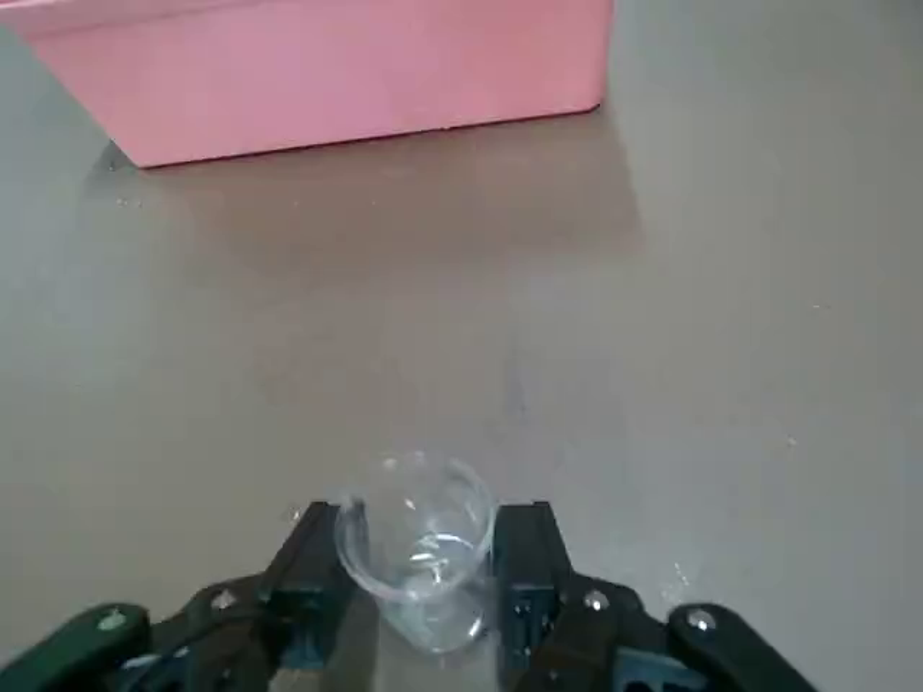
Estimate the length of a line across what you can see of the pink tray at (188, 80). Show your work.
Real size ≈ 30.1 cm
Opposite edges: (62, 82), (604, 82)
Size in pixels = 604 - 62 = 542 px
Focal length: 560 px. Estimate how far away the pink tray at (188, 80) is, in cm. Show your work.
Distance from the camera = focal length · real size / size in pixels = 560 · 30.1 / 542 = 31.1 cm
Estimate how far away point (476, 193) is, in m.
0.297
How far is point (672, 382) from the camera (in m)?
0.213
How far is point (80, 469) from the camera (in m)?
0.230
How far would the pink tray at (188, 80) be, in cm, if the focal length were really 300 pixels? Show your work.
Distance from the camera = focal length · real size / size in pixels = 300 · 30.1 / 542 = 16.7 cm
